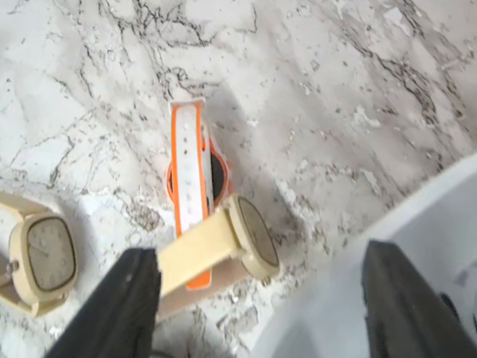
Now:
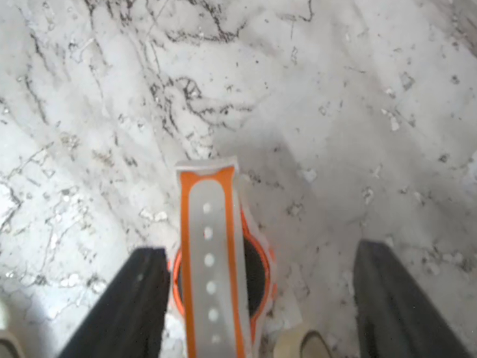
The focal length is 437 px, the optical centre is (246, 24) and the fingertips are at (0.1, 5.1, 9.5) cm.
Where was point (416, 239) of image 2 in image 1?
[322, 160]
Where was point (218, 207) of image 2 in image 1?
[193, 124]
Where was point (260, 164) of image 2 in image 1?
[223, 117]
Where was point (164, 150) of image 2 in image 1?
[164, 110]
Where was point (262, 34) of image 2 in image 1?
[226, 41]
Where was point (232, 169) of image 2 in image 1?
[202, 103]
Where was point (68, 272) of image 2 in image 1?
[102, 186]
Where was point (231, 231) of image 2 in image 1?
[201, 139]
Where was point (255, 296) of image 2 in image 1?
[217, 188]
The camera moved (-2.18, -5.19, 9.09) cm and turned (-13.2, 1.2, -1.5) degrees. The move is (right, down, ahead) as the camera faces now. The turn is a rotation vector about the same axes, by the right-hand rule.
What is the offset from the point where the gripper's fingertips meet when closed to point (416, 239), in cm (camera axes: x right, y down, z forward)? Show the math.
Same point in image 1: (322, 160)
Lens distortion: small
With the camera's turn undone = (322, 160) rotated by (13.2, -1.2, 1.5) degrees = (307, 57)
Disparity in y = 57 - 239 = -182 px
Pixels from centre = 57 - 24 = 33 px
Depth = (focal length * move down - pixels from centre * move ahead) / disparity = (437 * (-5.19) - 33 * 9.09) / (-182) = (-2268.03 - 299.97) / (-182) = -2568 / (-182) = 14.1 cm
Right of the camera ~ 5.5 cm
Down from the camera ~ 6.5 cm
Offset = (right, down, depth) - fingertips = (5.5, 6.5, 14.1) - (0.1, 5.1, 9.5) = (5.4, 1.4, 4.6) cm
Between the fingers? no
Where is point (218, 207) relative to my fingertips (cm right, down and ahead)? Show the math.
Same point in image 1: (193, 124)
Lens distortion: small
With the camera's turn undone = (193, 124) rotated by (13.2, -1.2, 1.5) degrees = (184, 20)
Disparity in y = 20 - 207 = -187 px
Pixels from centre = 20 - 24 = -4 px
Depth = (focal length * move down - pixels from centre * move ahead) / disparity = (437 * (-5.19) - (-4) * 9.09) / (-187) = (-2268.03 - (-36.36)) / (-187) = -2231.67 / (-187) = 11.9 cm
Right of the camera ~ -0.8 cm
Down from the camera ~ 4.6 cm
Offset = (right, down, depth) - fingertips = (-0.8, 4.6, 11.9) - (0.1, 5.1, 9.5) = (-0.9, -0.5, 2.4) cm
Between the fingers? no
